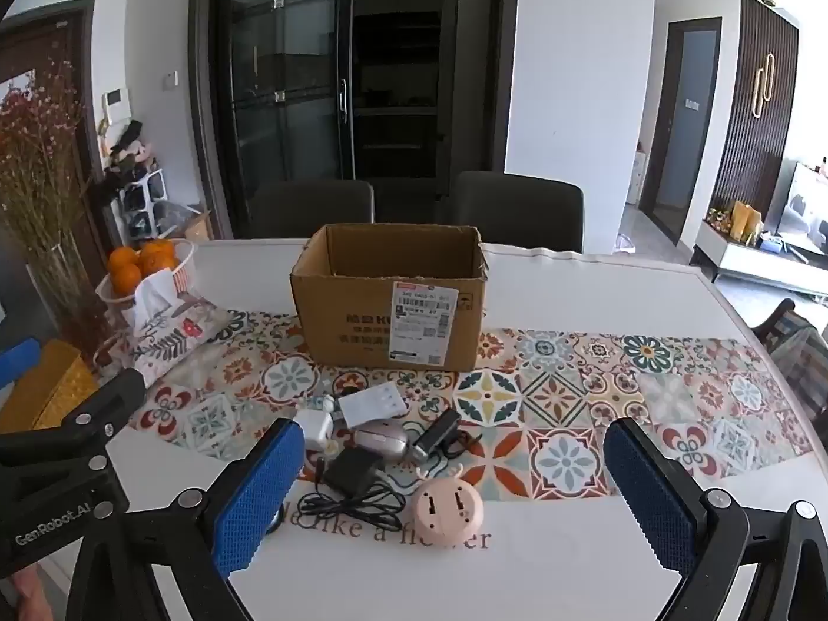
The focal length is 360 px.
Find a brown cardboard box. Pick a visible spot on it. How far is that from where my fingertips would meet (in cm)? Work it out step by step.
Where the fingertips would meet: at (457, 417), depth ≈ 12.9 cm
Brown cardboard box: at (404, 258), depth ≈ 54.6 cm
Ahead = object depth − fingertip depth = 54.6 − 12.9 = 41.7 cm
Right of the fingertips ≈ -7.6 cm
Down from the fingertips ≈ -12.6 cm
Straight-line distance = √(ahead² + right² + down²) = √(41.7² + (-7.6)² + (-12.6)²) = 44.2 cm
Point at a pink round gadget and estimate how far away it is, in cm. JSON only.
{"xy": [447, 505], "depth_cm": 31.3}
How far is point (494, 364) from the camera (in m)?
0.519
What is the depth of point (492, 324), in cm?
59.3
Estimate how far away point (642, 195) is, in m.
3.351
